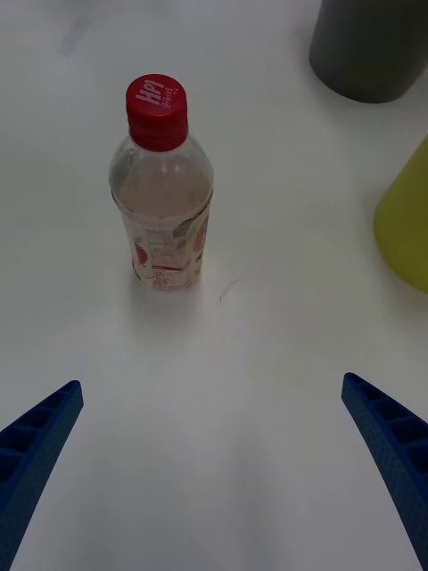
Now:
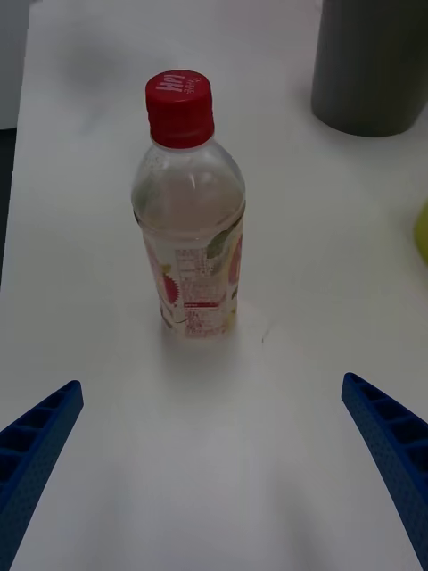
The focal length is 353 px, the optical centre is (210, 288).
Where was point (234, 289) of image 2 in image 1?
[199, 254]
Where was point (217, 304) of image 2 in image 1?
[181, 269]
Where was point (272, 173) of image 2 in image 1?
[256, 129]
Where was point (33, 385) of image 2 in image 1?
[13, 318]
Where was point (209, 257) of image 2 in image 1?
[175, 236]
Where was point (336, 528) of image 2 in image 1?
[254, 451]
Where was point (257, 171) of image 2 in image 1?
[241, 125]
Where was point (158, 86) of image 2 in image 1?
[138, 94]
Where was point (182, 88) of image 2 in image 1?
[159, 101]
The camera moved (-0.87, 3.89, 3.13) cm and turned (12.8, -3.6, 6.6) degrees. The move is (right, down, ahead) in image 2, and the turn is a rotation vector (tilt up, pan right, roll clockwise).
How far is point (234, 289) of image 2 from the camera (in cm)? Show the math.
In image 1: (199, 254)
Lens distortion: small
Without the rotation = (199, 254) rotated by (-12.8, 3.6, -6.6) degrees = (222, 333)
Disparity in y = 333 - 289 = 44 px
Pixels from centre = 333 - 288 = 45 px
Depth = (focal length × move down - pixels from centre × move ahead) / disparity = (353 × 3.89 - 45 × 3.13) / 44 = (1373.17 - 140.85) / 44 = 1232.32 / 44 = 28.0 cm
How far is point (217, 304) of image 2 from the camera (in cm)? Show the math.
In image 1: (181, 269)
Lens distortion: small
Without the rotation = (181, 269) rotated by (-12.8, 3.6, -6.6) degrees = (206, 350)
Disparity in y = 350 - 304 = 46 px
Pixels from centre = 350 - 288 = 62 px
Depth = (focal length × move down - pixels from centre × move ahead) / disparity = (353 × 3.89 - 62 × 3.13) / 46 = (1373.17 - 194.06) / 46 = 1179.11 / 46 = 25.6 cm
